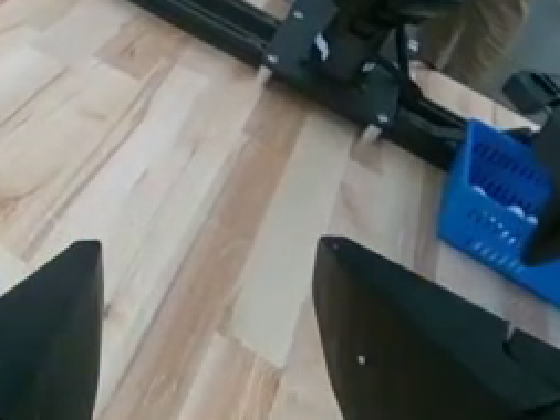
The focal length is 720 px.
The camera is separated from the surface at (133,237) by 442 mm.
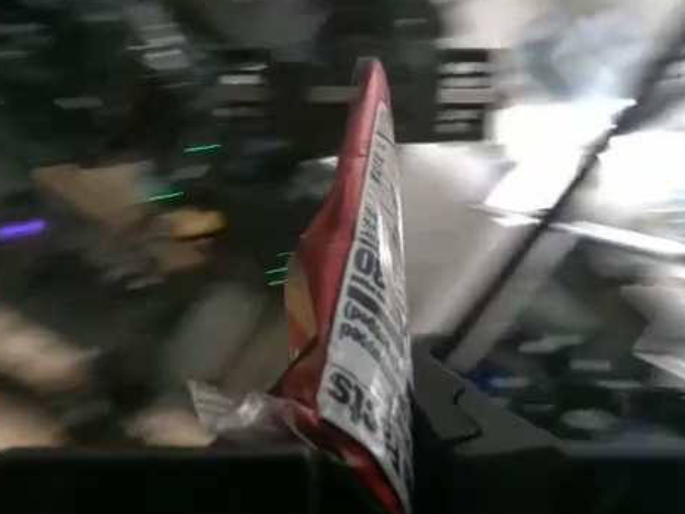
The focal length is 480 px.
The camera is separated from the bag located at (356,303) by 73 mm.
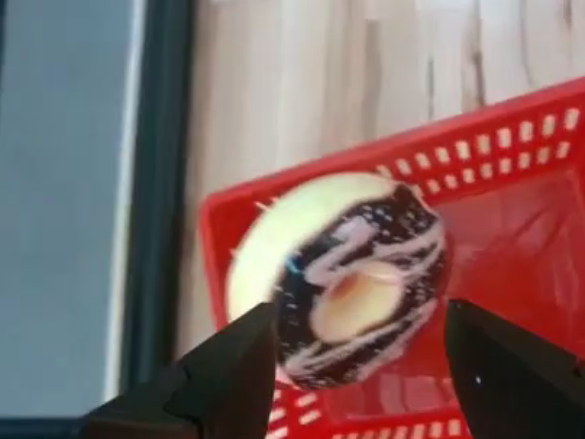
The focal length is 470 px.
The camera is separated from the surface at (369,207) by 148 mm.
